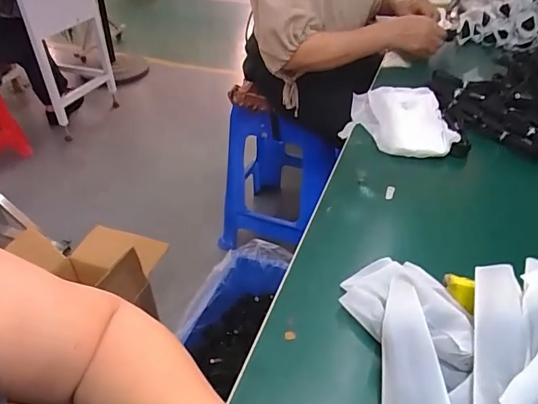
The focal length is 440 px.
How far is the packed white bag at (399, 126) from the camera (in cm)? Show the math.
Edges: (337, 134), (460, 137)
Real size ≈ 20.2 cm
Size in the image = √((460 - 337)² + (137 - 134)²) = 123 px
Depth = focal length · real size / size in the image = 440 · 20.2 / 123 = 72.3 cm
